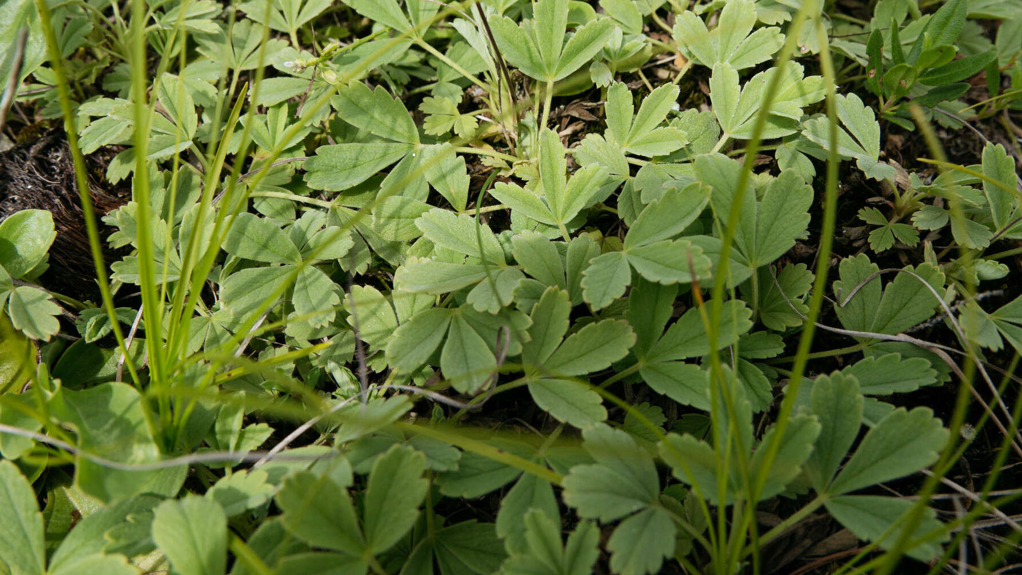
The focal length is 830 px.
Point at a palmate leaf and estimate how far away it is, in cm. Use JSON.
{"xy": [570, 358], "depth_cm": 18.1}
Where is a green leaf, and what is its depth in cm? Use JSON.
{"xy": [115, 441], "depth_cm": 17.2}
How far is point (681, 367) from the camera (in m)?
0.181
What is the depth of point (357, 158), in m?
0.217
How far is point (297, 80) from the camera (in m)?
0.233
